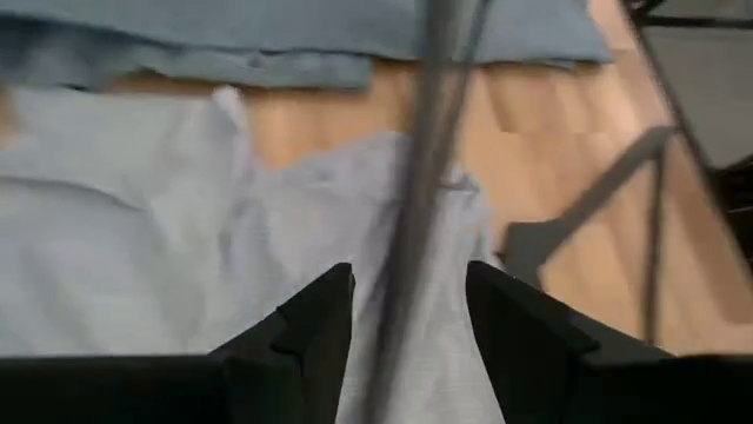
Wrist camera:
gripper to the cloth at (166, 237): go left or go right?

left

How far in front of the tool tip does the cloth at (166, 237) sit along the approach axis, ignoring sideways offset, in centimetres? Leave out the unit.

17.7

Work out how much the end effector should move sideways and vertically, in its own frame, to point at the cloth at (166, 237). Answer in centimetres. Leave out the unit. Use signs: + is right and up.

[-17.8, -6.2]

